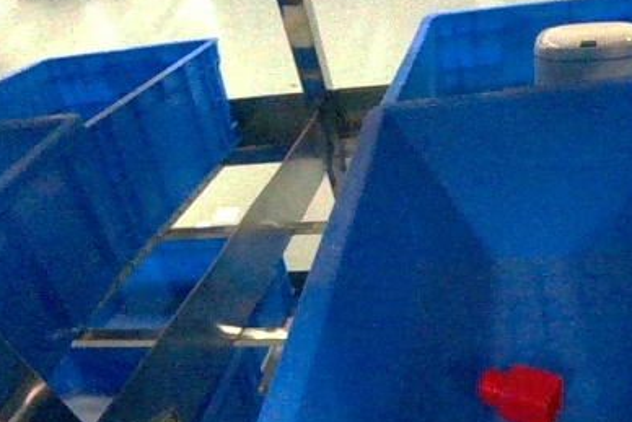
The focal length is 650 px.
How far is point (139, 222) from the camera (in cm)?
79.5
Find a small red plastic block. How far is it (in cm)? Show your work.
Pixel: (525, 396)
Endpoints: (479, 380), (559, 407)
Span in pixels = sqrt((559 - 479)^2 + (407 - 380)^2) = 84 px
Real span: about 6.0 cm
Depth = focal length * real span / span in pixels = 650 * 6.0 / 84 = 46.4 cm
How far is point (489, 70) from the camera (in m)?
0.949
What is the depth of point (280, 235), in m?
0.822
